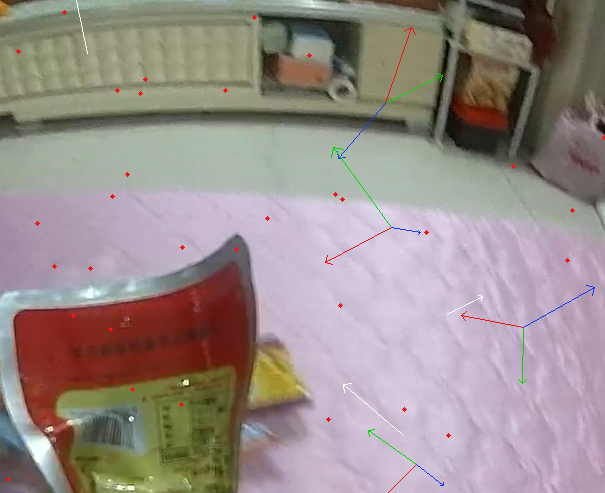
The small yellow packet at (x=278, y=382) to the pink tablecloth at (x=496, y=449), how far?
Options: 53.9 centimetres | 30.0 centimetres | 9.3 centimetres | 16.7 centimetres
16.7 centimetres
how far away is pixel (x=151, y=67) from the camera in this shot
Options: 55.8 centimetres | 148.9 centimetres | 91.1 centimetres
148.9 centimetres
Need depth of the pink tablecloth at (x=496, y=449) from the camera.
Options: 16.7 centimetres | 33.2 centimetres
33.2 centimetres
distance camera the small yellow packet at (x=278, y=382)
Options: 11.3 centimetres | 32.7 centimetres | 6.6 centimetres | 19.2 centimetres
32.7 centimetres
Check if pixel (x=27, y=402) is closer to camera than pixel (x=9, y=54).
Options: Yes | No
Yes
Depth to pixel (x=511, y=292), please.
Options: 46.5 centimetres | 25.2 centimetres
46.5 centimetres
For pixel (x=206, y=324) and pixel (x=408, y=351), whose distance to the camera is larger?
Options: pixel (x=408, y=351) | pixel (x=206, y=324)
pixel (x=408, y=351)
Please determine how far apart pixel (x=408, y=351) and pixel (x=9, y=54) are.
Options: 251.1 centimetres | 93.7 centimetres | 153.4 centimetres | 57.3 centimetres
153.4 centimetres
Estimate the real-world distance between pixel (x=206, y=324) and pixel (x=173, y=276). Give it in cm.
1.7 centimetres.
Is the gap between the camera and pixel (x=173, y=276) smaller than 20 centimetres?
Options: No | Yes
Yes
